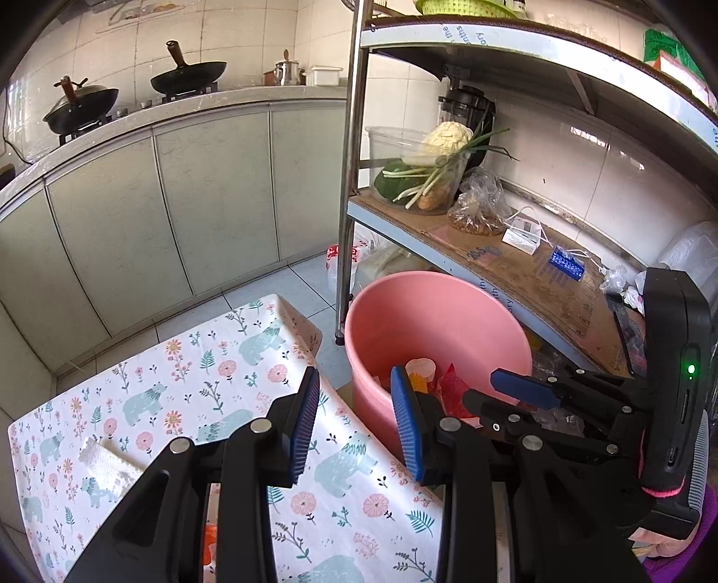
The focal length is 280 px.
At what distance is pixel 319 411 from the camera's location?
251 millimetres

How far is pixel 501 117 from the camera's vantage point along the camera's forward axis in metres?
0.548

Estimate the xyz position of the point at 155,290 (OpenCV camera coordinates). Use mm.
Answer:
(-731, -51, 812)

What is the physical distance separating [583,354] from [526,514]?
0.378 m

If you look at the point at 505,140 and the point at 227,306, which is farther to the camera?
the point at 227,306

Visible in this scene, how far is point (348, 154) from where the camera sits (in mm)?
525

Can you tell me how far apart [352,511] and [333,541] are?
0.033 meters

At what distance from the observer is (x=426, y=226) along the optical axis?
1.600 ft

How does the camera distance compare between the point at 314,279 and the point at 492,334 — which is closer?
the point at 492,334

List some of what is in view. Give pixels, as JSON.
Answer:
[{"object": "white tissue", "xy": [106, 464]}]

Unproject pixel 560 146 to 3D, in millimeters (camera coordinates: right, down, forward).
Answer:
(509, -397, 465)

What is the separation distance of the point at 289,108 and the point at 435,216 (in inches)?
26.61

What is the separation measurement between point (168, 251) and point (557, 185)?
1.195 metres

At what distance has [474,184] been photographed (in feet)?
1.707

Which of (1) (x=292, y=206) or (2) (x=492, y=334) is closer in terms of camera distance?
(2) (x=492, y=334)

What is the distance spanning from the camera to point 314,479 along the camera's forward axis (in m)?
0.205

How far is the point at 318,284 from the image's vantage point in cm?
114.3

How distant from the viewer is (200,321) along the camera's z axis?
3.091 feet
